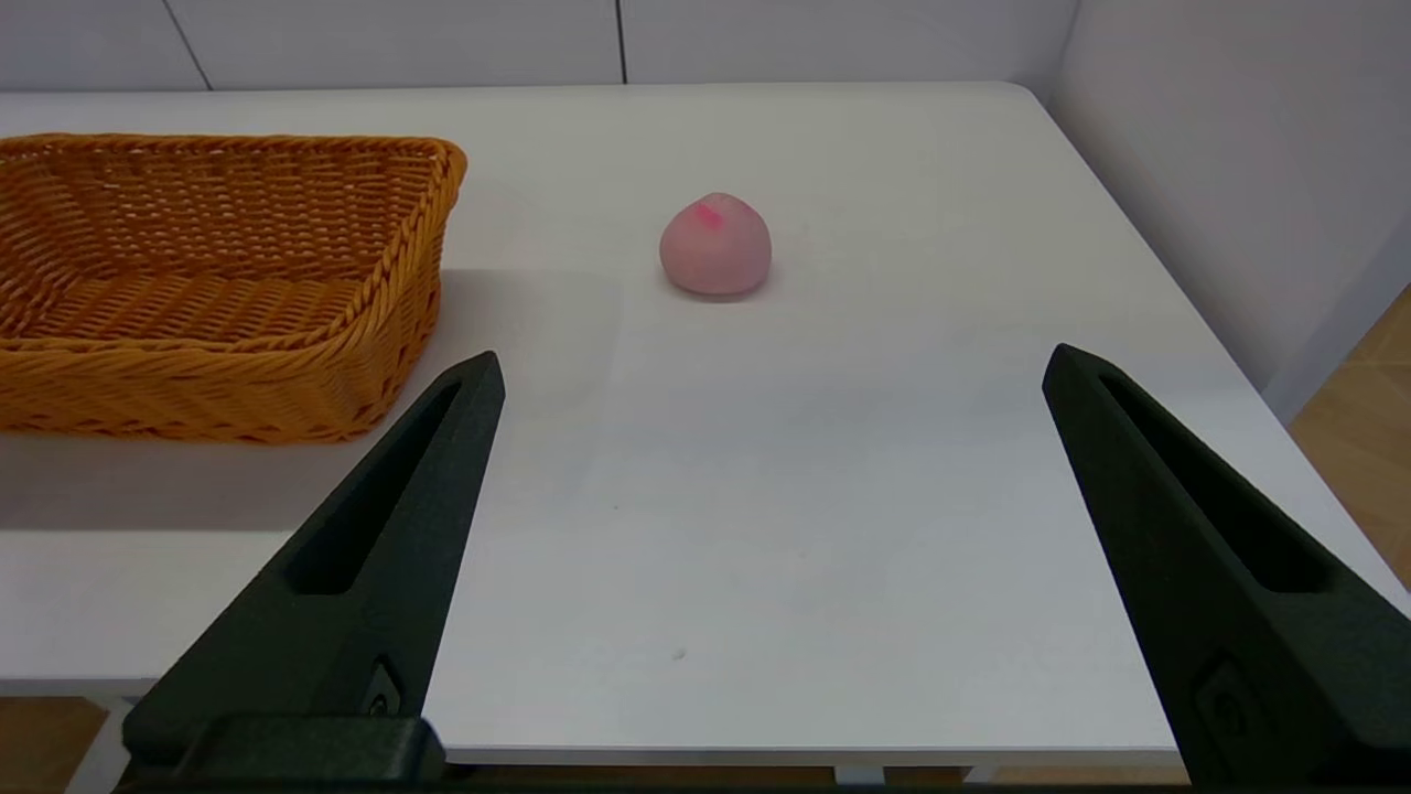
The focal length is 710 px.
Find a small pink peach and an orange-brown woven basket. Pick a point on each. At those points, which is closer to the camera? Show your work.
Small pink peach: pixel (715, 244), depth ~ 39.4 cm
Orange-brown woven basket: pixel (219, 281), depth ~ 44.3 cm
Compare the depths: 39.4 < 44.3
Answer: small pink peach
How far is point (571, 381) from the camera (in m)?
0.377
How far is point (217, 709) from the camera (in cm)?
6.3
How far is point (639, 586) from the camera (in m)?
0.289
